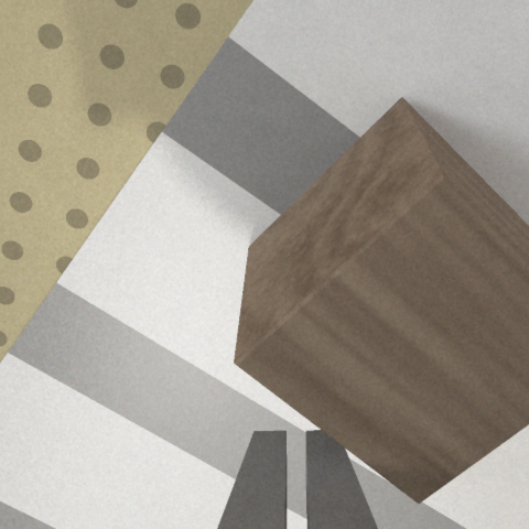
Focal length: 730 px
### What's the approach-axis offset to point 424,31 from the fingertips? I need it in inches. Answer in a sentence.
Along where the gripper points, the separation between its tips and point 424,31 is 1.1 in.

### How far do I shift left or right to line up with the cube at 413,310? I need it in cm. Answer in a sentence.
Centering the tool tip on the cube at 413,310 calls for a sideways translation of 1.6 cm to the right.

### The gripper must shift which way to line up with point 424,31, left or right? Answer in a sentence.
From the hand's current position, point 424,31 is to the right.

